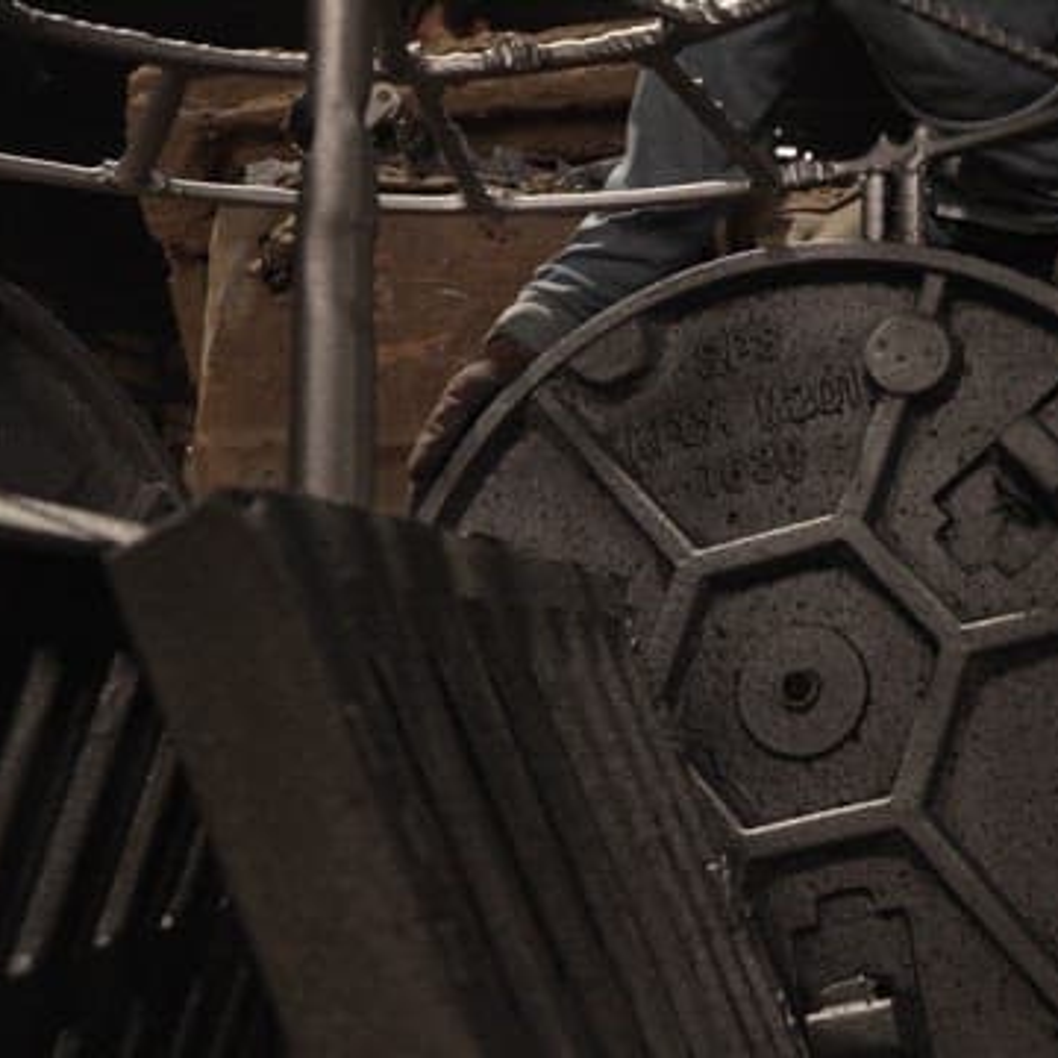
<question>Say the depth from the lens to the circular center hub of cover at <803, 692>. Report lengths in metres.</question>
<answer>1.89 m.</answer>
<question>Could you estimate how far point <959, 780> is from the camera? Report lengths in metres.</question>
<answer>1.84 m.</answer>
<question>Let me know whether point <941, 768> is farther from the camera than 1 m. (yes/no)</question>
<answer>Yes.</answer>
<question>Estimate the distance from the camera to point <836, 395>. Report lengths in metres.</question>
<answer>1.93 m.</answer>
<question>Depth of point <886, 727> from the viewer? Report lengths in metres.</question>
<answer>1.86 m.</answer>
